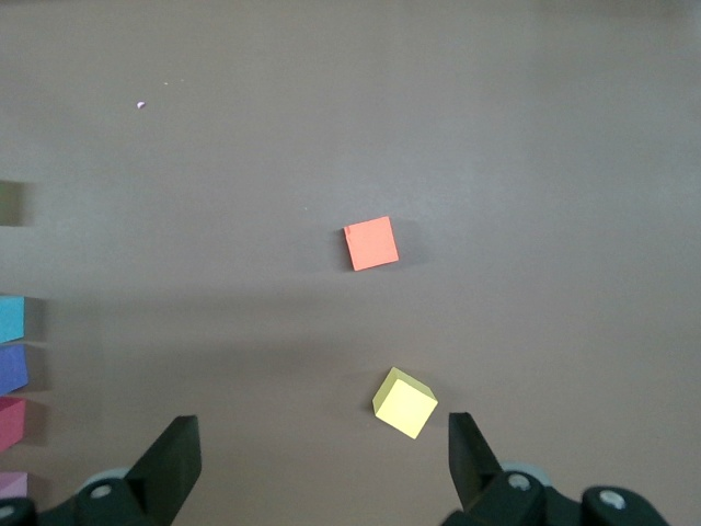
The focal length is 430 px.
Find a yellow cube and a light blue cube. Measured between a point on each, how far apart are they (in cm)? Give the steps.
Yellow cube: pixel (405, 402), depth ≈ 56.3 cm
Light blue cube: pixel (11, 304), depth ≈ 57.6 cm
Gap in the image plane ≈ 55.4 cm
Depth gap = 57.6 - 56.3 = 1.3 cm
Distance = √(gap in the image plane² + depth gap²) = √(55.4² + 1.3²) = 55.4 cm
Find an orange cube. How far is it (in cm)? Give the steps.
Location: (370, 238)
Opposite edges: (349, 249), (394, 237)
Apparent size = √((394 - 349)² + (249 - 237)²) = 47 px
True size ≈ 5.9 cm
Depth = focal length · true size / apparent size = 430 · 5.9 / 47 = 54.0 cm
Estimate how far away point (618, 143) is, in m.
0.611
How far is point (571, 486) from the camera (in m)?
0.636
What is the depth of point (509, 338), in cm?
62.2
